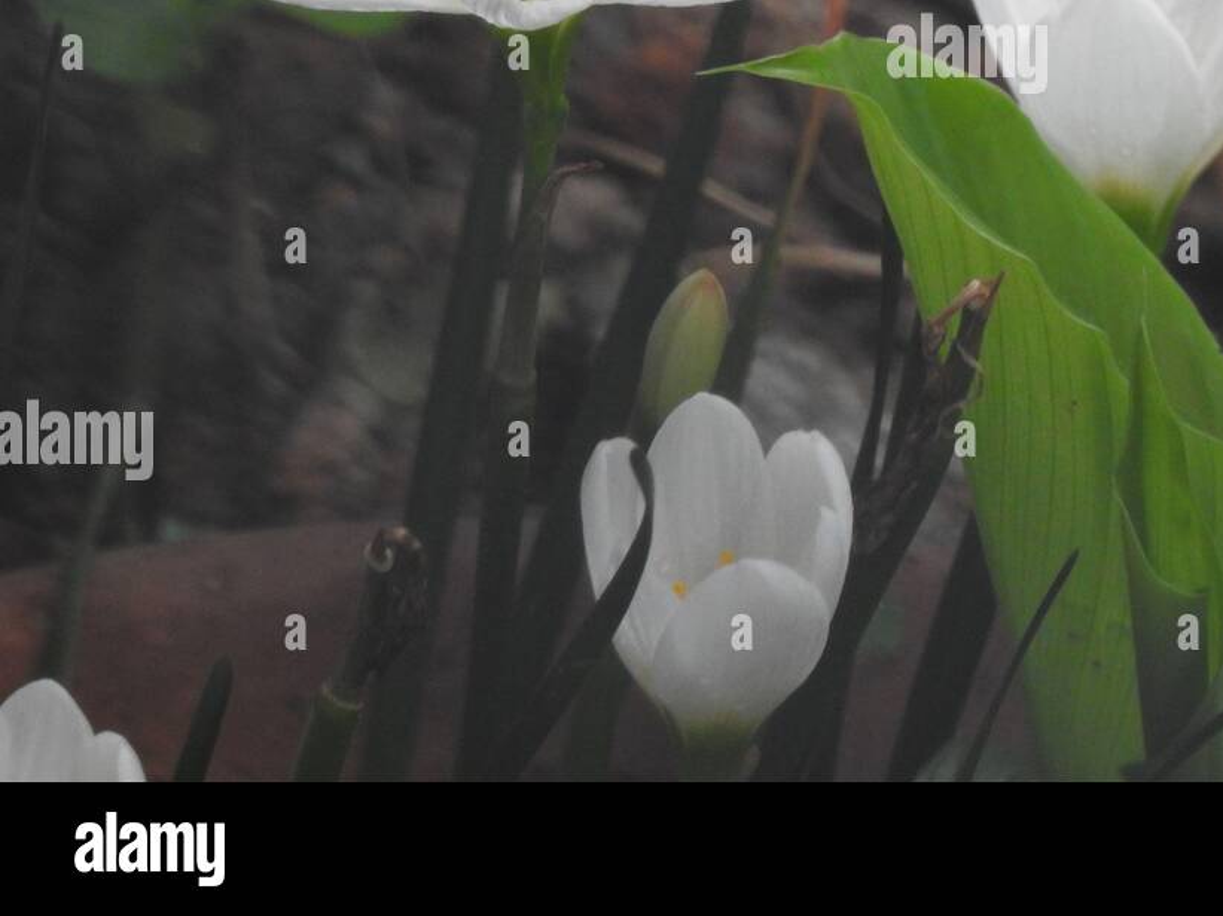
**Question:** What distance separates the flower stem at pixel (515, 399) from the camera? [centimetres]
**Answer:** 28 cm or so.

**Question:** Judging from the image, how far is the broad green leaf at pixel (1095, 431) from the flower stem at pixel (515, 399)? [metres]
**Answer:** The distance is about 0.05 m.

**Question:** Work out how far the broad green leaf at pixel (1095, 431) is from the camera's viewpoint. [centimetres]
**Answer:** Looks like 28 cm.

